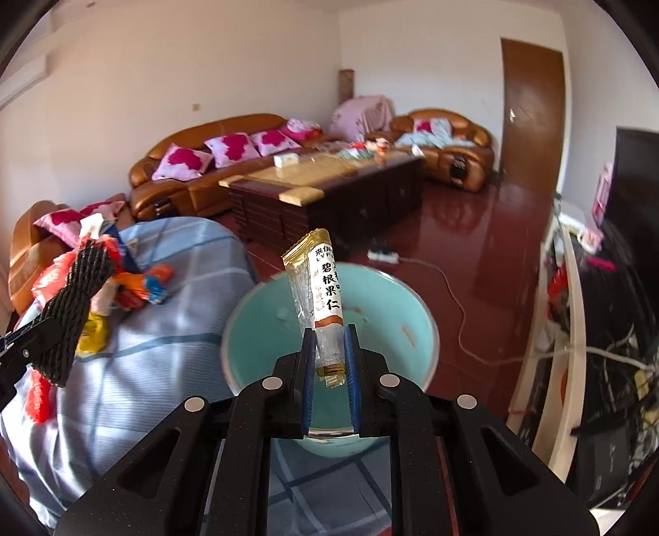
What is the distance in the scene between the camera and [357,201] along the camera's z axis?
1.298 m

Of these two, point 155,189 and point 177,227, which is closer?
point 177,227

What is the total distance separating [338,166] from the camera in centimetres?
143.3

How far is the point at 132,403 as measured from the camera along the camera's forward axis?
0.156 meters

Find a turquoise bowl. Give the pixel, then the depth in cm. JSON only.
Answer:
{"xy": [264, 330], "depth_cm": 31.5}

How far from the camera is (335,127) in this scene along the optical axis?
3.359m

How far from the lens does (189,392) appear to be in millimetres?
184

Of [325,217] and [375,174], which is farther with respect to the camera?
[375,174]

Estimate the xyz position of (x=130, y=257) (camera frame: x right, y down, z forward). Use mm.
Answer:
(-285, -20, 290)

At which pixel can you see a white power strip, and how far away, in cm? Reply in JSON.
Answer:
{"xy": [383, 257], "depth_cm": 135.5}

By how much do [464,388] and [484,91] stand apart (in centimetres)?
357.9

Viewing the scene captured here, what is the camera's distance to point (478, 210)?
193.1 cm

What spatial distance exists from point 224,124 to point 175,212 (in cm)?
131.7

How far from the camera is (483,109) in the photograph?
7.898 ft

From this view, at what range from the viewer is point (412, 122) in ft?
9.082

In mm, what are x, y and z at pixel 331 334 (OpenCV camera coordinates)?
(2, 31, 123)

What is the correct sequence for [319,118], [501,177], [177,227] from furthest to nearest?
[319,118] > [501,177] > [177,227]

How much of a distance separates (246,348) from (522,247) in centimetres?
190.5

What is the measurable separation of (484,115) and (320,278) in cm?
376.4
